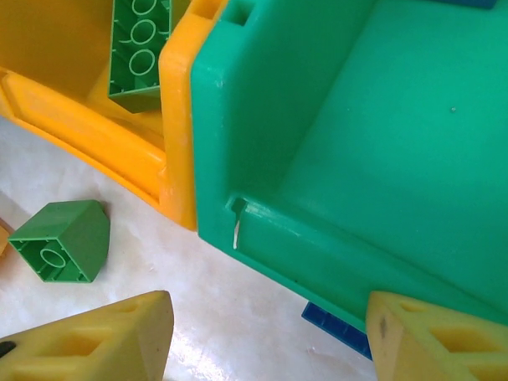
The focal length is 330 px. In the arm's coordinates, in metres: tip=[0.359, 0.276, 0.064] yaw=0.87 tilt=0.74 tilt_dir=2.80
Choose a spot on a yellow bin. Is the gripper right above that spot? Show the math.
Yellow bin: pixel (109, 133)
Where the gripper would land: (306, 291)
Offset right in the picture ≈ -0.055 m
Offset up in the picture ≈ 0.056 m
Picture right, in the arm's axes = (cos(yaw), sin(yaw)) = (cos(0.87), sin(0.87)) = (0.645, 0.764)
Picture up, in the arm's axes = (-sin(yaw), cos(yaw)) = (-0.764, 0.645)
Move = offset right × picture right + offset up × picture up = -0.055 × (0.645, 0.764) + 0.056 × (-0.764, 0.645) = (-0.078, -0.006) m
Target = tip + move = (0.359, 0.276) + (-0.078, -0.006) = (0.281, 0.270) m
Length of the move = √((-0.078)² + (-0.006)²) = 0.078 m
Lined up (within 0.02 m)? 0.078 ≥ 0.02, so no
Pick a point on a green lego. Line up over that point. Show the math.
Green lego: pixel (64, 240)
Where the gripper would land: (306, 291)
Offset right in the picture ≈ -0.105 m
Offset up in the picture ≈ 0.022 m
Picture right, in the arm's axes = (cos(yaw), sin(yaw)) = (cos(0.87), sin(0.87)) = (0.645, 0.764)
Picture up, in the arm's axes = (-sin(yaw), cos(yaw)) = (-0.764, 0.645)
Move = offset right × picture right + offset up × picture up = -0.105 × (0.645, 0.764) + 0.022 × (-0.764, 0.645) = (-0.085, -0.066) m
Target = tip + move = (0.359, 0.276) + (-0.085, -0.066) = (0.274, 0.210) m
Length of the move = √((-0.085)² + (-0.066)²) = 0.108 m
Lined up before moving (within 0.02 m)? 0.108 ≥ 0.02, so no
